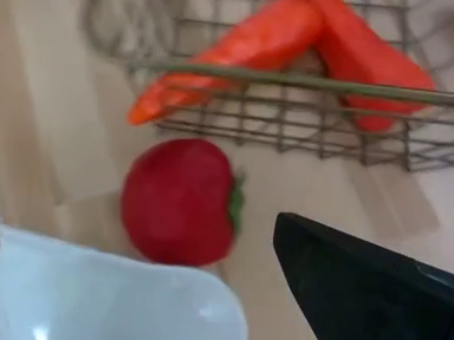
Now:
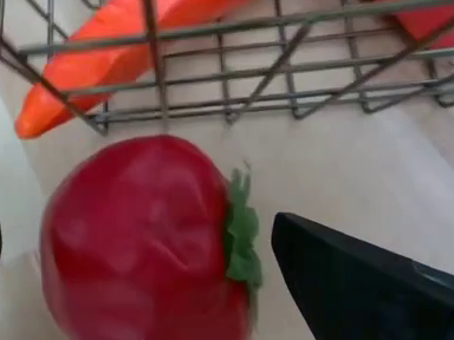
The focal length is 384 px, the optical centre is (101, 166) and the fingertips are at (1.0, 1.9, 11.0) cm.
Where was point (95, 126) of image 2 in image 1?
[155, 127]
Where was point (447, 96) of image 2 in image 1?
[369, 159]
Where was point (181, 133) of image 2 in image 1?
[214, 143]
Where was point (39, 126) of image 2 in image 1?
[141, 120]
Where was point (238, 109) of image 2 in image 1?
[246, 137]
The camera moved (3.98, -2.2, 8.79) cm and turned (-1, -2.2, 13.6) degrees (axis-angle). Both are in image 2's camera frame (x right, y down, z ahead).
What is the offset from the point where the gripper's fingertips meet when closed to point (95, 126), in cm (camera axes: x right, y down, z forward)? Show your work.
Same point in image 1: (155, 127)
Lens distortion: small
Without the rotation = (155, 127) rotated by (1, 2.2, -13.6) degrees = (159, 107)
Shift in x = 159 − 95 = 64 px
Pixels from centre = 159 − 101 = 58 px
Depth = (focal length × move right − pixels from centre × move ahead) ÷ shift = (384 × 3.98 − 58 × 8.79) ÷ 64 = (1528.32 − 509.82) ÷ 64 = 1018.5 ÷ 64 = 15.9 cm
Right of the camera = (x − centre x) × depth ÷ focal length = (95 − 101) × 15.9 ÷ 384 = -0.2 cm
Down from the camera = (y − centre y) × depth ÷ focal length = (126 − 166) × 15.9 ÷ 384 = -1.7 cm
Offset = (right, down, depth) − fingertips = (-0.2, -1.7, 15.9) − (1.0, 1.9, 11.0) = (-1.2, -3.6, 4.9) cm
Between the fingers? no
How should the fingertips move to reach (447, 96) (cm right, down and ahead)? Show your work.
Same point in image 1: (369, 159)
Lens distortion: small
Without the rotation = (369, 159) rotated by (1, 2.2, -13.6) degrees = (382, 86)
Shift in x = 382 − 447 = -65 px
Pixels from centre = 382 − 101 = 281 px
Depth = (focal length × move right − pixels from centre × move ahead) ÷ shift = (384 × 3.98 − 281 × 8.79) ÷ (-65) = (1528.32 − 2469.99) ÷ (-65) = -941.67 ÷ (-65) = 14.5 cm
Right of the camera = (x − centre x) × depth ÷ focal length = (447 − 101) × 14.5 ÷ 384 = 13.1 cm
Down from the camera = (y − centre y) × depth ÷ focal length = (96 − 166) × 14.5 ÷ 384 = -2.6 cm
Offset = (right, down, depth) − fingertips = (13.1, -2.6, 14.5) − (1.0, 1.9, 11.0) = (12.1, -4.5, 3.5) cm
Between the fingers? no
